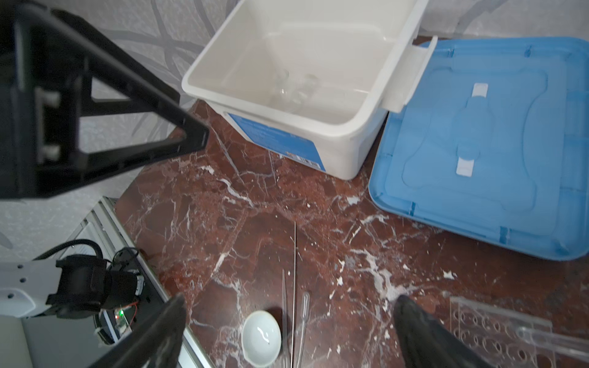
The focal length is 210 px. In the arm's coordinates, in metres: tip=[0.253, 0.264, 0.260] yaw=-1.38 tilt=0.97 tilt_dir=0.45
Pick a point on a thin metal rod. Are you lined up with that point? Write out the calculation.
Thin metal rod: pixel (295, 221)
Spot straight below the gripper: (344, 296)
Gap right in the image ≈ -0.072 m
Gap up in the image ≈ 0.116 m
Image right, in the arm's axes = (cos(yaw), sin(yaw)) = (cos(-1.38), sin(-1.38)) = (0.190, -0.982)
Image up, in the arm's axes = (-sin(yaw), cos(yaw)) = (0.982, 0.190)
Move = gap right × image right + gap up × image up = -0.072 × (0.190, -0.982) + 0.116 × (0.982, 0.190) = (0.100, 0.093) m
New position = tip + move = (0.253, 0.264) + (0.100, 0.093) = (0.353, 0.357) m
Length of the move = √(0.100² + 0.093²) = 0.137 m
Lined up (within 0.02 m)? 0.137 ≥ 0.02, so no
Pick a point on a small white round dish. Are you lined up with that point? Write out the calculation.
Small white round dish: pixel (260, 331)
Spot straight below the gripper: (344, 296)
Gap right in the image ≈ -0.130 m
Gap up in the image ≈ -0.044 m
Image right, in the arm's axes = (cos(yaw), sin(yaw)) = (cos(-1.38), sin(-1.38)) = (0.190, -0.982)
Image up, in the arm's axes = (-sin(yaw), cos(yaw)) = (0.982, 0.190)
Move = gap right × image right + gap up × image up = -0.130 × (0.190, -0.982) + (-0.044) × (0.982, 0.190) = (-0.068, 0.119) m
New position = tip + move = (0.253, 0.264) + (-0.068, 0.119) = (0.185, 0.383) m
Length of the move = √((-0.068)² + 0.119²) = 0.137 m
Lined up (within 0.02 m)? 0.137 ≥ 0.02, so no
